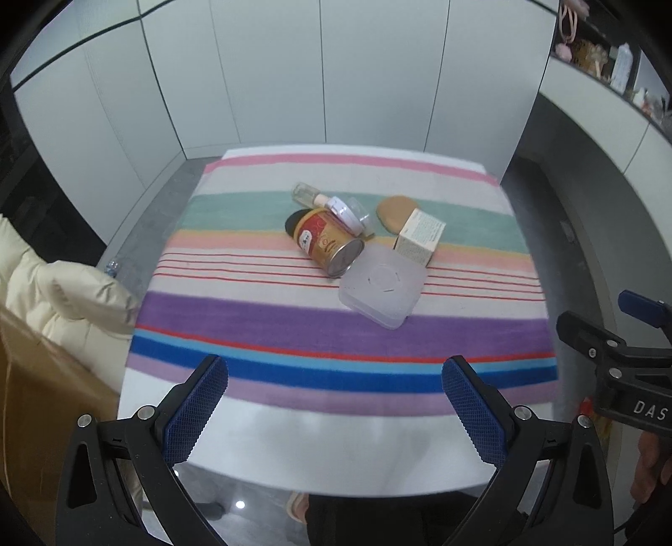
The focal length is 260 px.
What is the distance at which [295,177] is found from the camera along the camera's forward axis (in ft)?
1.32

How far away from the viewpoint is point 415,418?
22.3cm

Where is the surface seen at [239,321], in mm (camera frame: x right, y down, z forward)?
(-108, 43, 277)

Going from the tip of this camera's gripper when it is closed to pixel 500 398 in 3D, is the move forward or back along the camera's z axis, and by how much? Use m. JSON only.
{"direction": "back", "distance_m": 0.060}

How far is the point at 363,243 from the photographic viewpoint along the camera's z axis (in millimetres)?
285

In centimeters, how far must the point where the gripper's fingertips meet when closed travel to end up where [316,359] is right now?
13.4

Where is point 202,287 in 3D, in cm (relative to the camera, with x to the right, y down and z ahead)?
(-16.9, 0.6, 29.9)

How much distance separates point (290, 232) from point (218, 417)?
0.788ft

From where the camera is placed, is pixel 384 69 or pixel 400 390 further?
pixel 384 69

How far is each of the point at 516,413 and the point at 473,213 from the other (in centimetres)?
37.5

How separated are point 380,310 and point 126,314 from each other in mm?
346

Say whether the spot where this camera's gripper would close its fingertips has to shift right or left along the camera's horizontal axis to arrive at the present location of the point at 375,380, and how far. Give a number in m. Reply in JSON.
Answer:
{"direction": "right", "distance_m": 0.042}

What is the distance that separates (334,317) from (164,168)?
145.8 cm

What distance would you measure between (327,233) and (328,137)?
104.5 cm

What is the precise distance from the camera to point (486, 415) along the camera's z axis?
67 millimetres

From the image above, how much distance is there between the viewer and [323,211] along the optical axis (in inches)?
11.27

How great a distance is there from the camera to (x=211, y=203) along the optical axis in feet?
1.24

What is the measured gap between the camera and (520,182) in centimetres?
114.9

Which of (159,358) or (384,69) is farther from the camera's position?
(384,69)

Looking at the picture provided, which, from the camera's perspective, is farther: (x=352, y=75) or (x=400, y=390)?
(x=352, y=75)

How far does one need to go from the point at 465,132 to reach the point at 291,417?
1219mm

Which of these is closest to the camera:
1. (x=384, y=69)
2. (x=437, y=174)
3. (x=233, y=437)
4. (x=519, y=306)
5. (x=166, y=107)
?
(x=233, y=437)

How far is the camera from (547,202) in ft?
3.54

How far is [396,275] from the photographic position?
0.911ft

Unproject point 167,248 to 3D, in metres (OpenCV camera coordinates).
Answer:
(-0.255, -0.054, 0.334)

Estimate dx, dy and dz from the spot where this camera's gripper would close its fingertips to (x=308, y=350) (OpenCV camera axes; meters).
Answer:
(-0.027, 0.034, 0.130)

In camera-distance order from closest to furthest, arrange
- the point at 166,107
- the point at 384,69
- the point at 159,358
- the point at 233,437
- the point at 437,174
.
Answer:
the point at 233,437 < the point at 159,358 < the point at 437,174 < the point at 384,69 < the point at 166,107
